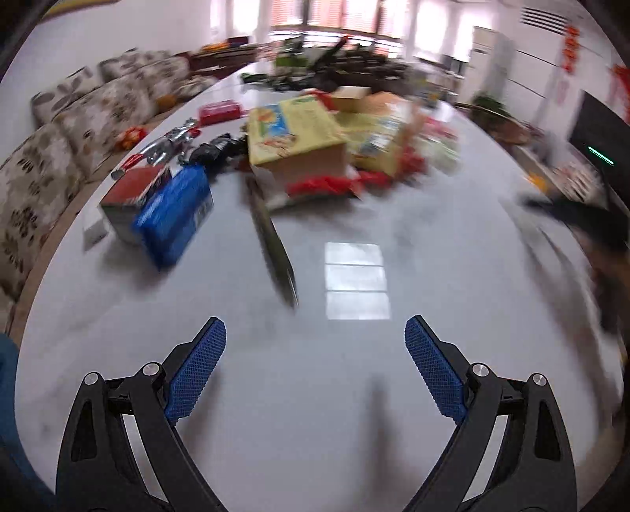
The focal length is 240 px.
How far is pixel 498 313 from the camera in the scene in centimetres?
15.5

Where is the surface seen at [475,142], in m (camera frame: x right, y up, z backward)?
(0.349, 0.250, -0.405)

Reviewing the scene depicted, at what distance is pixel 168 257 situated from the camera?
148mm

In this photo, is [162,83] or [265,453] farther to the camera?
[162,83]

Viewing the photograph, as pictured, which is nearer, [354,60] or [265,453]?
[265,453]

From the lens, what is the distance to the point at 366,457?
9.5 centimetres

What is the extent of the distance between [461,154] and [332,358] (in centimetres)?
39.4

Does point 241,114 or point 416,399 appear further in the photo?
point 241,114

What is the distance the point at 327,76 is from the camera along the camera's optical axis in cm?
46.4

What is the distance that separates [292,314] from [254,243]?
0.211 feet

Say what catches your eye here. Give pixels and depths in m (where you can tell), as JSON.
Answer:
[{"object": "floral-patterned fabric sofa", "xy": [59, 130]}, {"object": "glossy white oval table", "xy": [335, 394], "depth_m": 0.118}, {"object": "white standing air conditioner", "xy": [488, 47]}]

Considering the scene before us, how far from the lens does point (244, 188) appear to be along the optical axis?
0.720ft

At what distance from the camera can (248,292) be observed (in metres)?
0.15

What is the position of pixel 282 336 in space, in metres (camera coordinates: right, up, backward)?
(-0.020, -0.048, -0.137)

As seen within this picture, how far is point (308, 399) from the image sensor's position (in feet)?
0.38

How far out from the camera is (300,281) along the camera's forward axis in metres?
0.16

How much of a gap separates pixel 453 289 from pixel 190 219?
210 mm

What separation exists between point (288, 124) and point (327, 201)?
0.315ft
